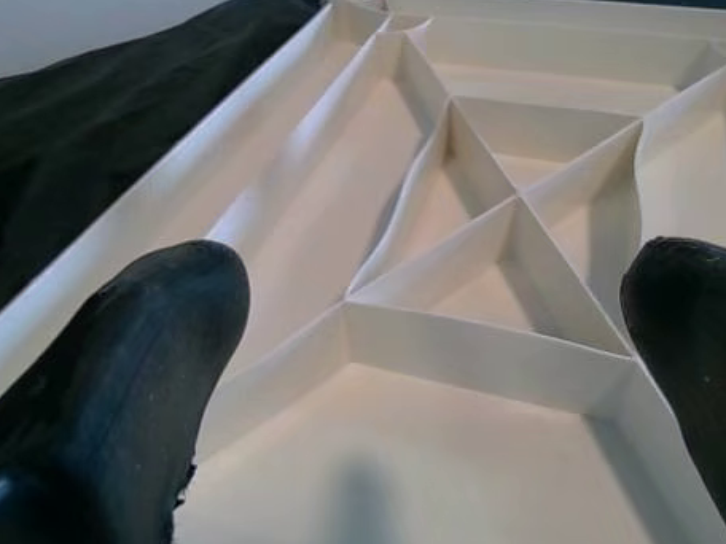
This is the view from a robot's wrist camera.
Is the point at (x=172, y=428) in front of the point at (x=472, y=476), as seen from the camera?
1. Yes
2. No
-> 1. Yes
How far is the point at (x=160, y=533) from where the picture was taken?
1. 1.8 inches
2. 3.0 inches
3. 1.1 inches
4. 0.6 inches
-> 2. 3.0 inches
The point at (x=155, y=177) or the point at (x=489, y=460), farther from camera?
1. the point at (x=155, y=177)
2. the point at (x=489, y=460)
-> 1. the point at (x=155, y=177)
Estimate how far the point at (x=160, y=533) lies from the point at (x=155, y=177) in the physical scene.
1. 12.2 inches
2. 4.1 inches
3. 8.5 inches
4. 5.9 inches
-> 3. 8.5 inches
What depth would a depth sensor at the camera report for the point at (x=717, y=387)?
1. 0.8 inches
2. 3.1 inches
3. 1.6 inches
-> 2. 3.1 inches
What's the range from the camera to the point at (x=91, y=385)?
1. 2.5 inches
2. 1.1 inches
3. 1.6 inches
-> 1. 2.5 inches
